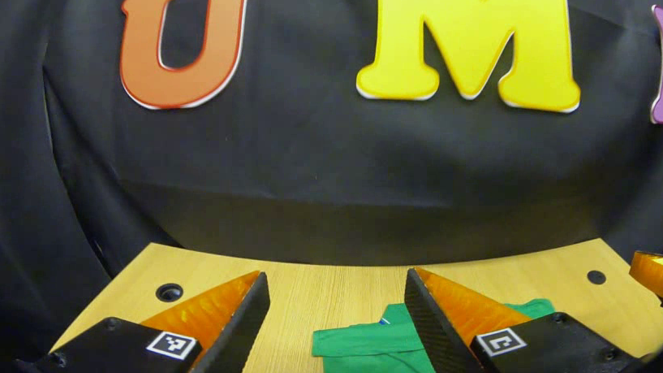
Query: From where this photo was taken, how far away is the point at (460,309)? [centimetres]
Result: Around 9.1 centimetres.
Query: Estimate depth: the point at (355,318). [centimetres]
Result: The camera is 38.0 centimetres from the point at (355,318).
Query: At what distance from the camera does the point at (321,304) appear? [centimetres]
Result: Estimated at 41.5 centimetres.
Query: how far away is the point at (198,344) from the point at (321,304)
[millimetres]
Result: I get 391 millimetres.
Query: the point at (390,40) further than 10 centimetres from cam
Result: Yes.
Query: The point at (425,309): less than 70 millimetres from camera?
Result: No.
